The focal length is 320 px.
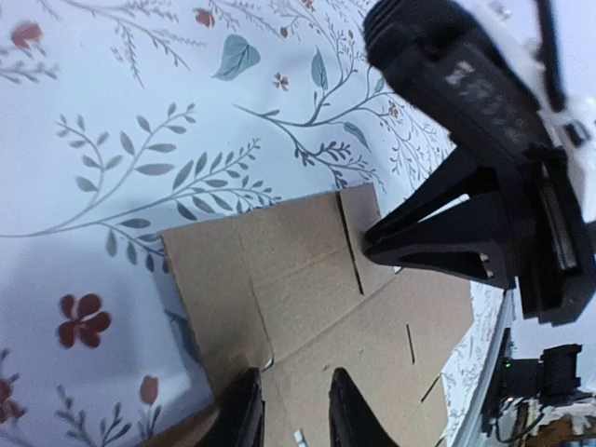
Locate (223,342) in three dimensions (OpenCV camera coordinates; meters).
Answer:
(-0.024, 0.041, 0.099)

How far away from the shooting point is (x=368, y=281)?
164 mm

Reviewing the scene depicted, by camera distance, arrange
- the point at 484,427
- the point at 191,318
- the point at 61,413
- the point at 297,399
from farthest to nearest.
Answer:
the point at 484,427 → the point at 297,399 → the point at 191,318 → the point at 61,413

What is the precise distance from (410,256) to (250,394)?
106 mm

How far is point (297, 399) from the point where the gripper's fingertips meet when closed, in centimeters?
3.2

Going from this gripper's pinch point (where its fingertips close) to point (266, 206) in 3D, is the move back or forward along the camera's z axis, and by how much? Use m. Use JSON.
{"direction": "forward", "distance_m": 0.031}

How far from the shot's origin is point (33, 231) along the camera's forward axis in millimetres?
64

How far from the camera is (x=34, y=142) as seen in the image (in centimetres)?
6.6

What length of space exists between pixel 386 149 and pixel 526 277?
127 mm

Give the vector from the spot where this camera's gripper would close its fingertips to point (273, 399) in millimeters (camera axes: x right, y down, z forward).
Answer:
(-9, 17, 15)

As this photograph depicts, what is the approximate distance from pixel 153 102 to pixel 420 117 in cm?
25.4

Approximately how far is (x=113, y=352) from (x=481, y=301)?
402mm

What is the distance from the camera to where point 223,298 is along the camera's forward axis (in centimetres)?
10.2

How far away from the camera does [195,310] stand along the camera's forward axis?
0.309ft

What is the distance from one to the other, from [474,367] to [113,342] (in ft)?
1.205

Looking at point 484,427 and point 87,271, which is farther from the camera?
point 484,427

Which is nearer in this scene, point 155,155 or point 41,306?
point 41,306

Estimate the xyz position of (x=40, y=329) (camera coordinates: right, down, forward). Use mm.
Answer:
(-66, 29, 60)

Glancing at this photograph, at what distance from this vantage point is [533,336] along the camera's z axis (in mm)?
532

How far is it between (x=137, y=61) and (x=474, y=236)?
136mm

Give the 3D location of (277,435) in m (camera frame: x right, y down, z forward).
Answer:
(-0.007, 0.085, 0.105)

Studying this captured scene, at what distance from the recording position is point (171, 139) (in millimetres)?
98

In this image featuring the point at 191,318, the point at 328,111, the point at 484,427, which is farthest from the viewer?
the point at 484,427

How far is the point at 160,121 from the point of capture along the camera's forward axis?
0.096m

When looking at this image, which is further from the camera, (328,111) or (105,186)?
(328,111)

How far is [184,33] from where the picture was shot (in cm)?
10.7

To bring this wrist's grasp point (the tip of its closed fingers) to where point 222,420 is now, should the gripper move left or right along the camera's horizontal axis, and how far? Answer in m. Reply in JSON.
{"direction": "left", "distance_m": 0.018}
